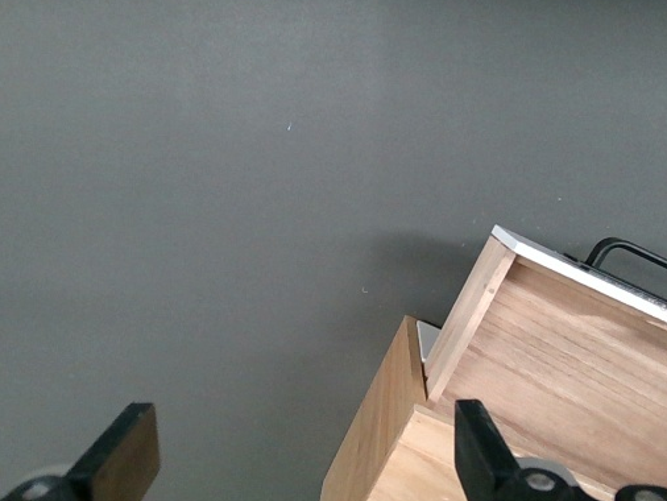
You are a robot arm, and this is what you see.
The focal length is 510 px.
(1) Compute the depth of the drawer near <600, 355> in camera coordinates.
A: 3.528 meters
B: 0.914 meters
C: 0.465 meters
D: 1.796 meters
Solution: C
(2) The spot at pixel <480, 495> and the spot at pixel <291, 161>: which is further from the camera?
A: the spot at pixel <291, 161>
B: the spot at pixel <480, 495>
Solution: A
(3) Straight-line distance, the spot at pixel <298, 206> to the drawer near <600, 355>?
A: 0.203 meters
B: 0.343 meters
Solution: B
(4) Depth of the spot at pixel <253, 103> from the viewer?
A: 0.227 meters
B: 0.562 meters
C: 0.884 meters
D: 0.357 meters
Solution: B
